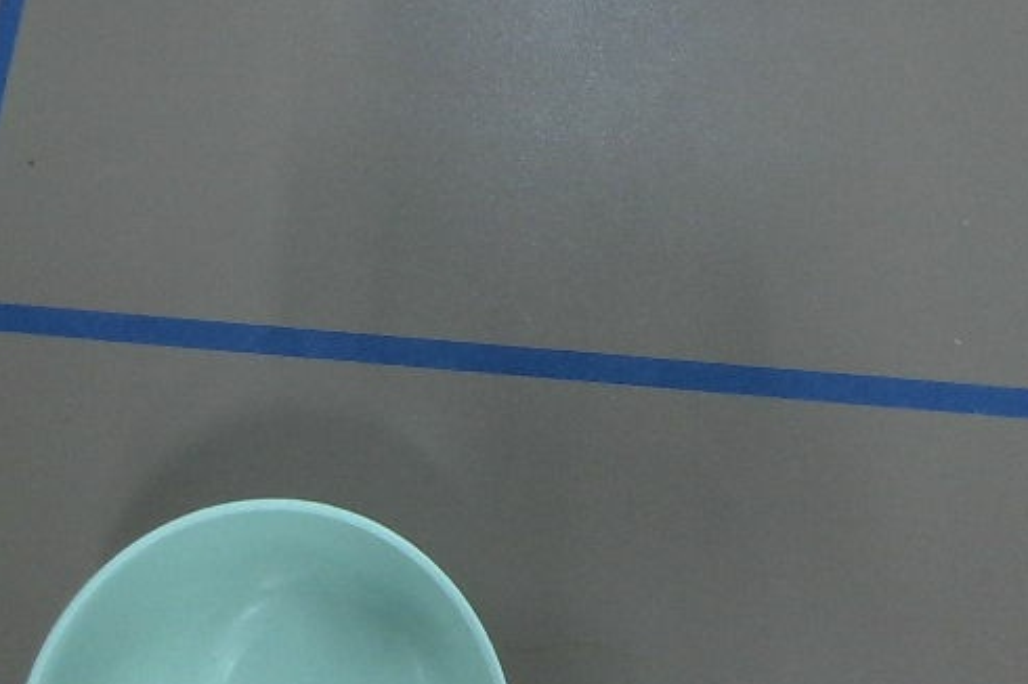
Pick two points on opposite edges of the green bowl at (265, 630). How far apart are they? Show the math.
Physical span ≈ 11.8 cm
Edge pixels: (51, 632), (483, 632)
Span in pixels = 483 − 51 = 432 px
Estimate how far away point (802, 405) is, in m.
0.328
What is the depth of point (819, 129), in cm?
34.7
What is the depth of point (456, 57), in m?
0.355
